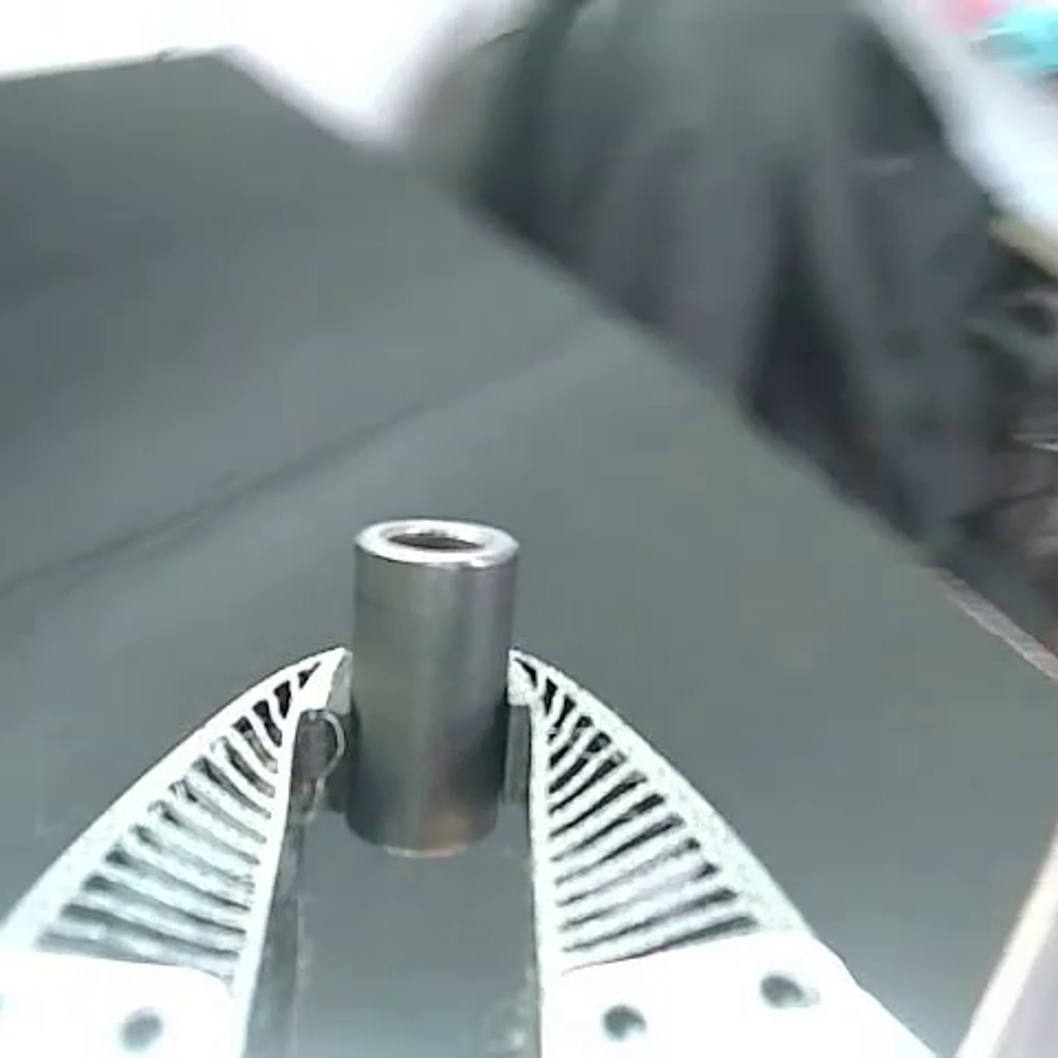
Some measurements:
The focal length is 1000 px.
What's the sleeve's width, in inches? 0.7
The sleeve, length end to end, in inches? 1.6
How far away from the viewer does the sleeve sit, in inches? 4.6
